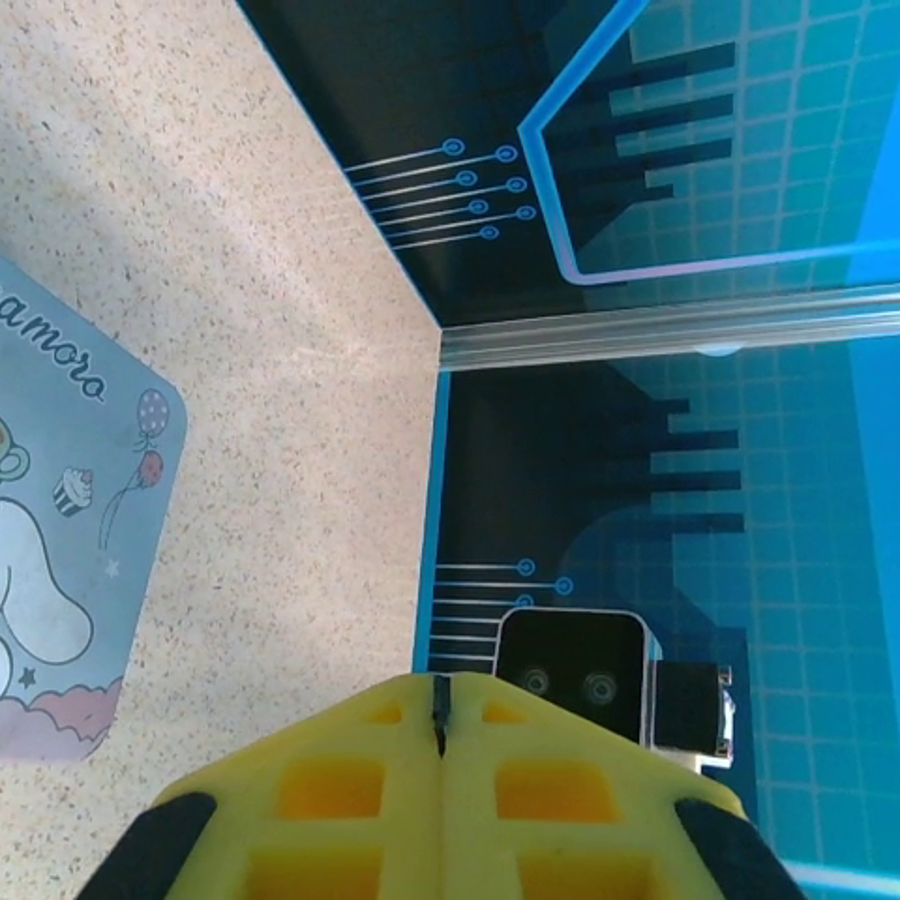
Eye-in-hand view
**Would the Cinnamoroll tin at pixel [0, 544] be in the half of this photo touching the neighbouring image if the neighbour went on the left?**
yes

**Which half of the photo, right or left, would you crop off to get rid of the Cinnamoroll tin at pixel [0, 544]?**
left

